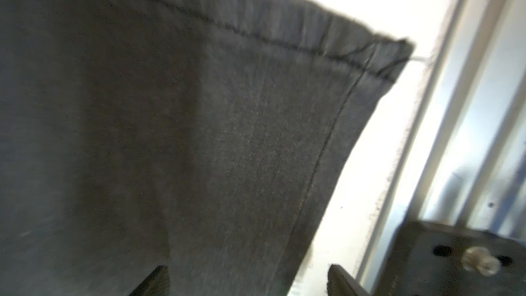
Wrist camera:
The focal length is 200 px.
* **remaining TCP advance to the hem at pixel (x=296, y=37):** 1.4 in.
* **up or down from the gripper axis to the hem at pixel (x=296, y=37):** Up.
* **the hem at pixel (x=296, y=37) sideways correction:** 0.9 in to the right.
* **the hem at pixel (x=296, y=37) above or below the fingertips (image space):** Above.
